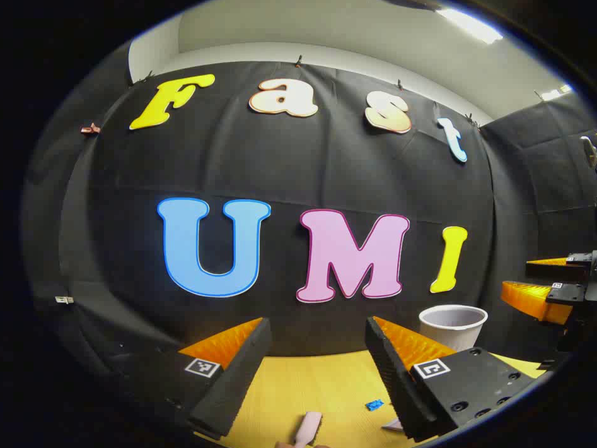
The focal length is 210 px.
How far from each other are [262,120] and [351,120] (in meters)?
0.28

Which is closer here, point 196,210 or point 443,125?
point 196,210

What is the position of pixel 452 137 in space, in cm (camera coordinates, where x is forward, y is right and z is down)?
(62.2, 66.8, -44.6)

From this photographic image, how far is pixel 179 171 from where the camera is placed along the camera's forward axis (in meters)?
0.47

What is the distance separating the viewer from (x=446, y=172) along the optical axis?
57.7 centimetres

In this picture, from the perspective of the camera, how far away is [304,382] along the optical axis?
0.44 meters

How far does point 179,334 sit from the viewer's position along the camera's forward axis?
1.590ft

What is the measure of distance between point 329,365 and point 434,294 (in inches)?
18.43

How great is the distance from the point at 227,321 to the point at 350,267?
0.38 metres

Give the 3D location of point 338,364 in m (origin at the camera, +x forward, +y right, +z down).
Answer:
(0.542, 0.128, 0.565)

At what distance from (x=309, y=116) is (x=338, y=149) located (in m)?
0.16

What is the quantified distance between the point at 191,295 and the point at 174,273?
0.267ft

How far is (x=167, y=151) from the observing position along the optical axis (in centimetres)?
47.6

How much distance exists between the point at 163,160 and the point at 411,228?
781 millimetres

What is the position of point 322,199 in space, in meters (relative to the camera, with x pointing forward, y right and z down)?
(0.490, 0.058, -0.068)

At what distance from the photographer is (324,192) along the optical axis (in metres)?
0.49

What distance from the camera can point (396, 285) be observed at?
20.47 inches

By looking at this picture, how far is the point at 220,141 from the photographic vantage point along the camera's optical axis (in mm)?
482

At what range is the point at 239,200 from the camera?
18.08 inches
